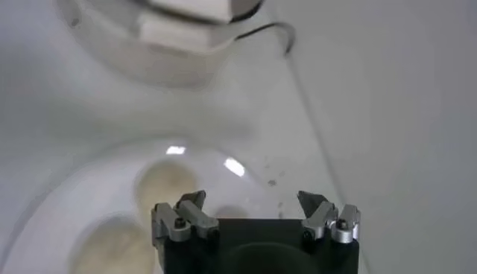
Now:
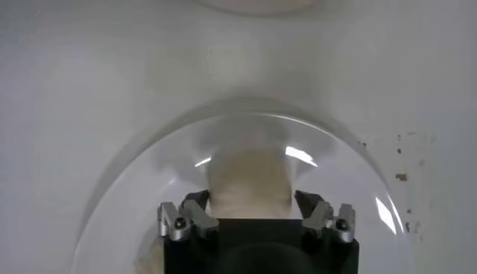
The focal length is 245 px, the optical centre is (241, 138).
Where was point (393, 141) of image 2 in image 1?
[262, 161]
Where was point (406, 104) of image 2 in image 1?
[270, 138]
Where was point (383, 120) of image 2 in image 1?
[257, 147]
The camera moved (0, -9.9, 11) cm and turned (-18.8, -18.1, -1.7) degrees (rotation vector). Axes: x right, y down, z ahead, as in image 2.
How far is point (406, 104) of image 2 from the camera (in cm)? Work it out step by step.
In image 1: (270, 138)
Lens distortion: small
With the camera's turn undone = (270, 138) rotated by (18.8, 18.1, 1.7) degrees = (361, 52)
Shift in y = 52 - 104 = -52 px
Pixels from centre = 52 - 138 = -86 px
Depth = (focal length * move down - pixels from centre * move ahead) / shift = (245 * (-9.9) - (-86) * 11) / (-52) = (-2425.5 - (-946)) / (-52) = -1479.5 / (-52) = 28.5 cm
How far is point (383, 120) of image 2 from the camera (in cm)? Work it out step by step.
In image 1: (257, 147)
Lens distortion: small
With the camera's turn undone = (257, 147) rotated by (18.8, 18.1, 1.7) degrees = (344, 63)
Shift in y = 63 - 120 = -57 px
Pixels from centre = 63 - 138 = -75 px
Depth = (focal length * move down - pixels from centre * move ahead) / shift = (245 * (-9.9) - (-75) * 11) / (-57) = (-2425.5 - (-825)) / (-57) = -1600.5 / (-57) = 28.1 cm
